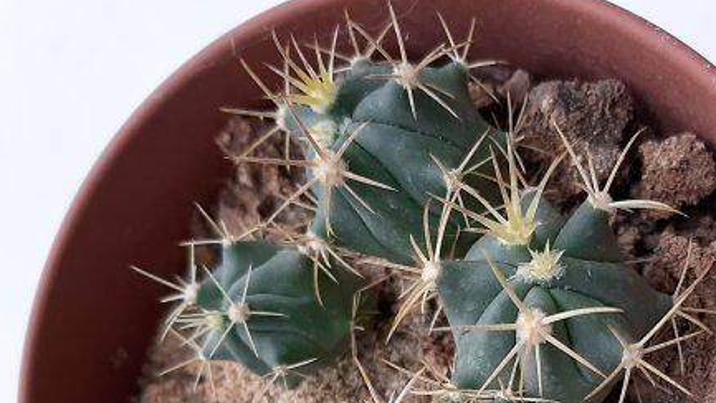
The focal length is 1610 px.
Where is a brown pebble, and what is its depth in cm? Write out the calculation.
Position in the image: (577, 124)
Edges: (548, 189), (610, 80)
Size in pixels = √((610 − 548)² + (189 − 80)²) = 125 px
True size ≈ 1.7 cm
Distance = focal length × true size ÷ size in pixels = 1610 × 1.7 ÷ 125 = 21.9 cm
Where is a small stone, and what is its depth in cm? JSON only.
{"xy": [710, 379], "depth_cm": 20.8}
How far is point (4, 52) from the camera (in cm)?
27.3
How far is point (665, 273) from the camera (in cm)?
21.3
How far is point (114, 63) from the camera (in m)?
0.266
